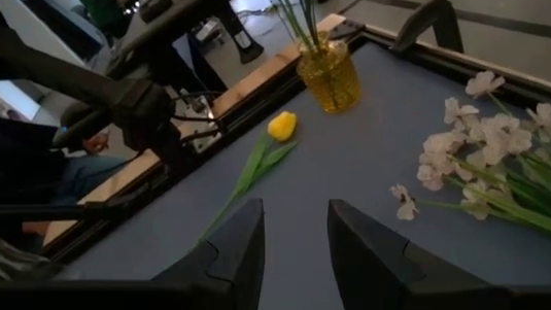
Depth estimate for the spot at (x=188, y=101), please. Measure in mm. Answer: 673
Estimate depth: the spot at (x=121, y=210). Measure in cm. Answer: 55.1
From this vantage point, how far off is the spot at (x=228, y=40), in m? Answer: 3.538
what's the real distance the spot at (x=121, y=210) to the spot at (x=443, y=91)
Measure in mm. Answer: 510
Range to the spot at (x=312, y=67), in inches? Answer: 17.1
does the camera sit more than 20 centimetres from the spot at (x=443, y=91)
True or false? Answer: True.
